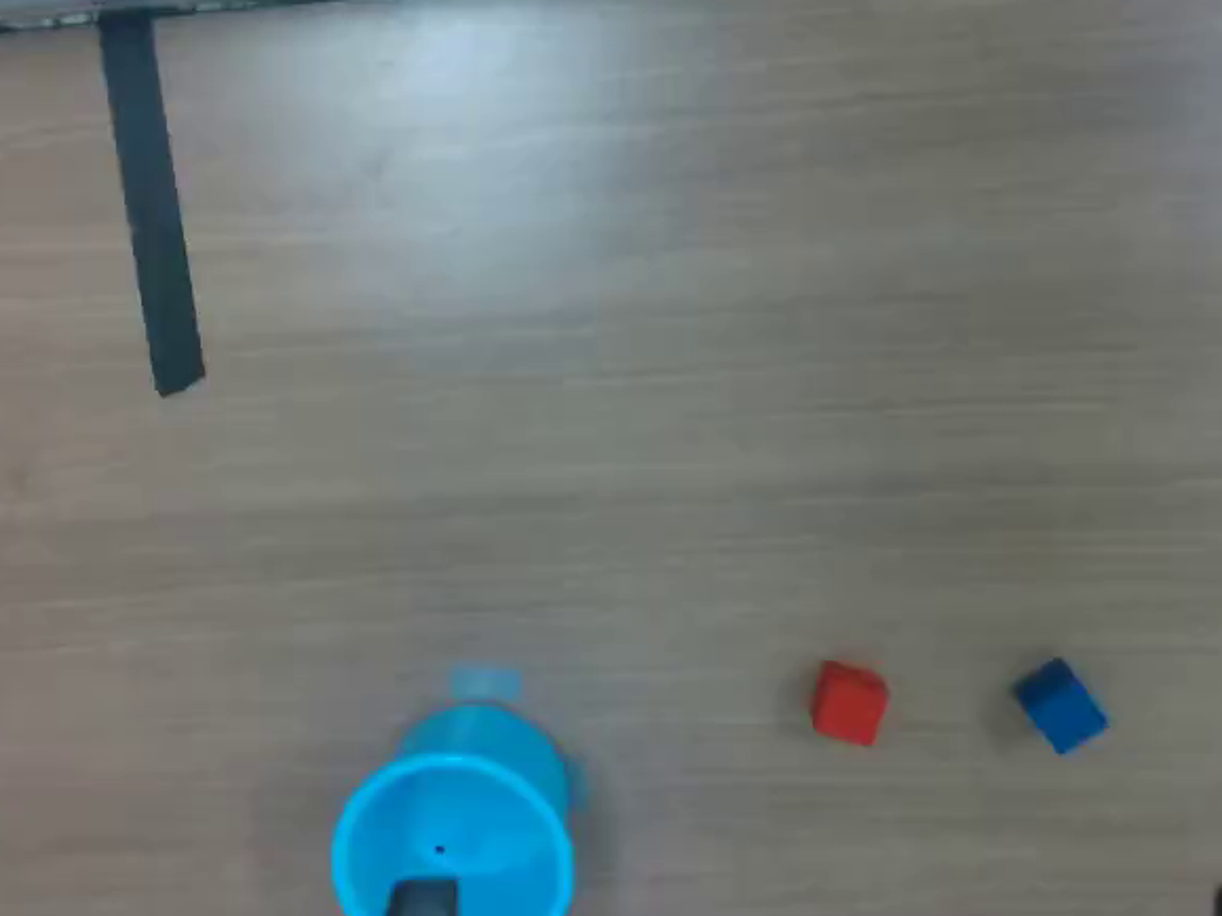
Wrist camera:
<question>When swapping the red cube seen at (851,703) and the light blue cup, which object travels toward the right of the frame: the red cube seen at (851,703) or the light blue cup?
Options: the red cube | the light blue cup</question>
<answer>the light blue cup</answer>
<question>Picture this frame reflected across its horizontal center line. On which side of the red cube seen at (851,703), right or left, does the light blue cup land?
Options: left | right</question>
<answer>left</answer>
